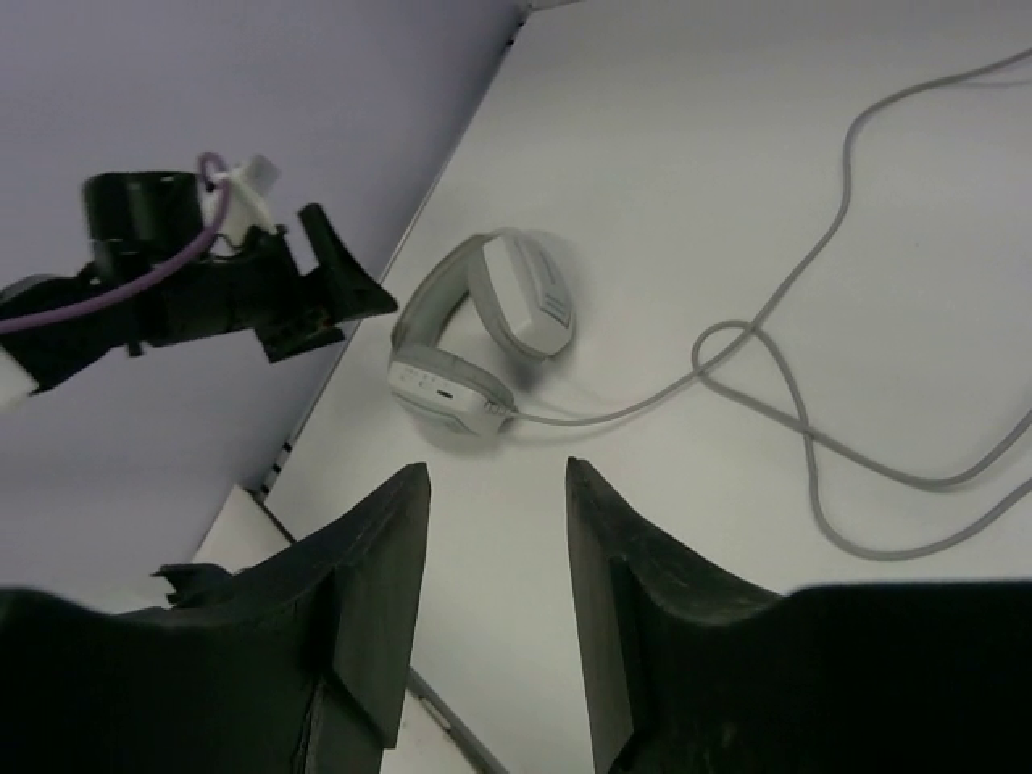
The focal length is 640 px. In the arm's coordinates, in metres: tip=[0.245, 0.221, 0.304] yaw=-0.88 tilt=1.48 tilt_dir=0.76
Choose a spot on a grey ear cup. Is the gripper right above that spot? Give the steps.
Grey ear cup: pixel (481, 291)
Going straight down, the gripper lands at: (833, 657)
Gap right in the picture ≈ -0.159 m
Gap up in the picture ≈ 0.269 m
Picture right, in the arm's axes = (cos(yaw), sin(yaw)) = (cos(-0.88), sin(-0.88)) = (0.637, -0.771)
Picture up, in the arm's axes = (-sin(yaw), cos(yaw)) = (0.771, 0.637)
Move = gap right × picture right + gap up × picture up = -0.159 × (0.637, -0.771) + 0.269 × (0.771, 0.637) = (0.106, 0.294) m
New position = tip + move = (0.245, 0.221) + (0.106, 0.294) = (0.351, 0.515) m
Distance to move = √(0.106² + 0.294²) = 0.313 m
Lined up (within 0.02 m)? 0.313 ≥ 0.02, so no
